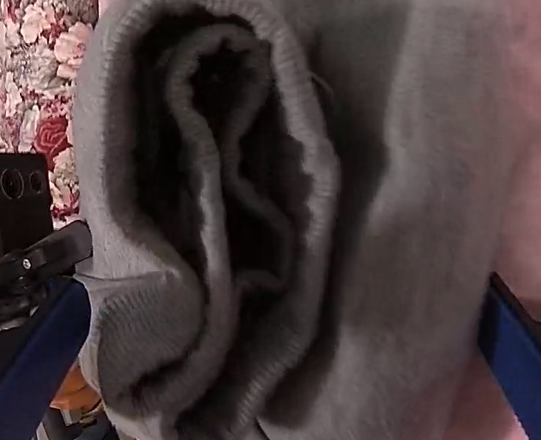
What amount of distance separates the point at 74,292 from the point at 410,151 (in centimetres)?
8.2

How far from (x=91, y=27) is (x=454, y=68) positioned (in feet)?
2.29

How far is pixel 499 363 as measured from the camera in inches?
3.62

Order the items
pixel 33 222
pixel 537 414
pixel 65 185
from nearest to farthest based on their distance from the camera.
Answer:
pixel 537 414 → pixel 33 222 → pixel 65 185

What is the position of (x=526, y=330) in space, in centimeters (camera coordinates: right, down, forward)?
(5.3, 2.5, 8.3)

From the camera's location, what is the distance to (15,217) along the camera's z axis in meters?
0.28

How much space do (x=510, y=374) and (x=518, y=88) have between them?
74 mm

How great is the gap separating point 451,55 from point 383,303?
0.185 feet

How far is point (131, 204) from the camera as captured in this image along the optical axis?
0.10 meters

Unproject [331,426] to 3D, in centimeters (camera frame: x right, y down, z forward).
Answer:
(1.4, 5.0, 10.1)

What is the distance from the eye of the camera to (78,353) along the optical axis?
0.325ft

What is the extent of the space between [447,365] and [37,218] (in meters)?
0.30

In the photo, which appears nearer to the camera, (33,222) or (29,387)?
(29,387)

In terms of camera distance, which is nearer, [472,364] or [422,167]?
[422,167]

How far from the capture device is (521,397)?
0.08m

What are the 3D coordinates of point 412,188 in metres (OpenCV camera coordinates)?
(0.030, -0.006, 0.093)

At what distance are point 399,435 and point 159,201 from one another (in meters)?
0.08

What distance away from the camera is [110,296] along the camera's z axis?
0.09 metres

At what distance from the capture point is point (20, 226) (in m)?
0.29

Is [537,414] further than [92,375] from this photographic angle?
No

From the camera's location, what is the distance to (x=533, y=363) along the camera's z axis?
7.8 cm

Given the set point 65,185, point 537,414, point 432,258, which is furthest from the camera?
point 65,185

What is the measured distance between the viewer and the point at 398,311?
0.316 feet
